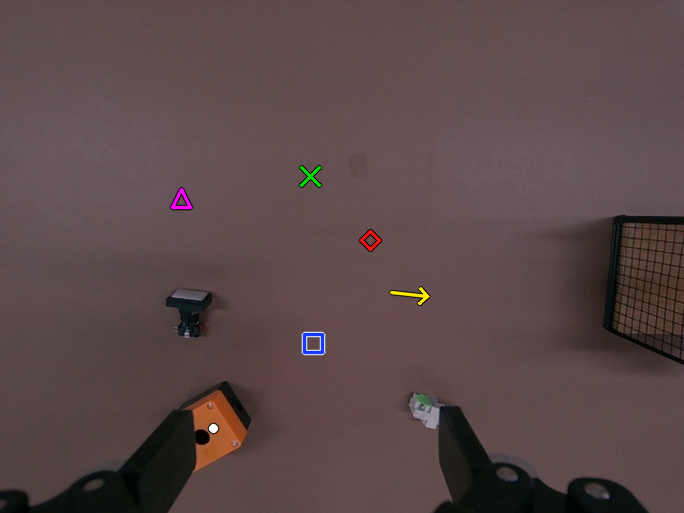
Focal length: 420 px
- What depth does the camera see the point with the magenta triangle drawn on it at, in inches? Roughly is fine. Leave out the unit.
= 22
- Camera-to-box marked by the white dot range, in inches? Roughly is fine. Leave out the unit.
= 20
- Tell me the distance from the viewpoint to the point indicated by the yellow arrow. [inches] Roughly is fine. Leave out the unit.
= 22
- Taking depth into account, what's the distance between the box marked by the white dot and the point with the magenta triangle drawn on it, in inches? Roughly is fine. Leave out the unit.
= 12
